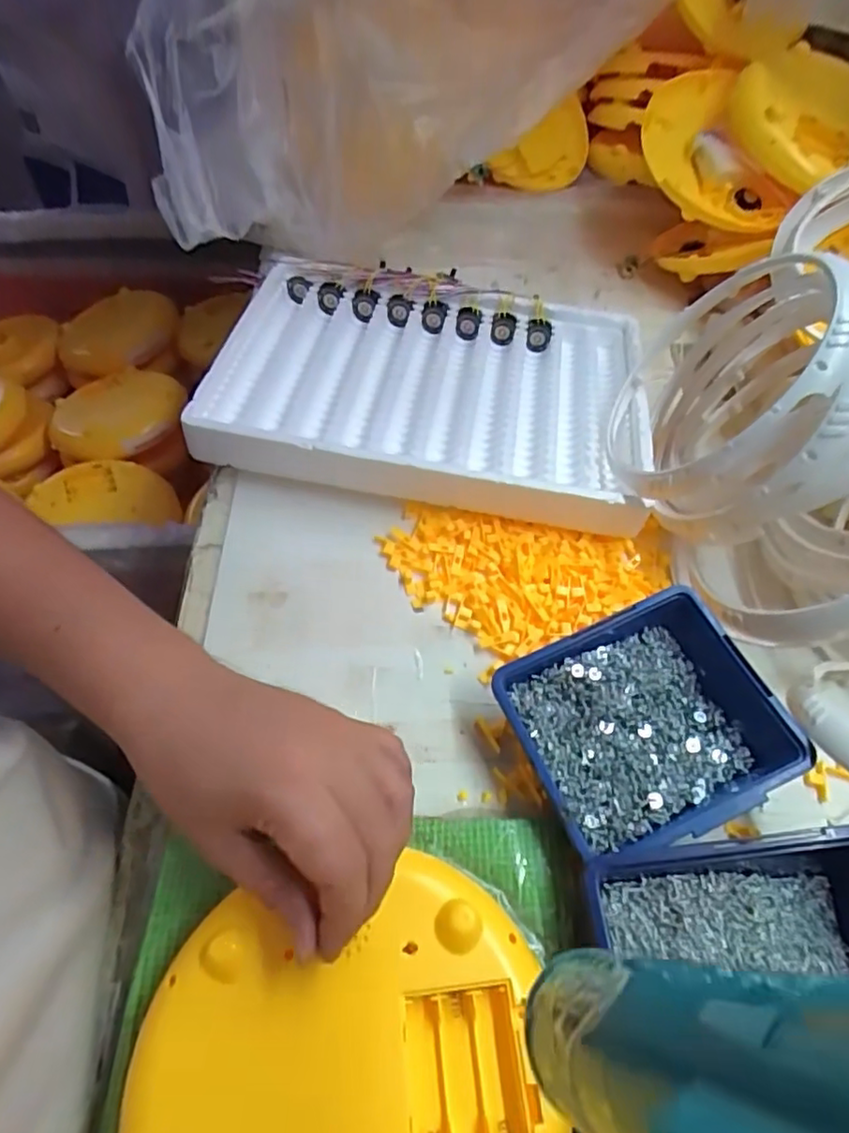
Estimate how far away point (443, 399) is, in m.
0.486
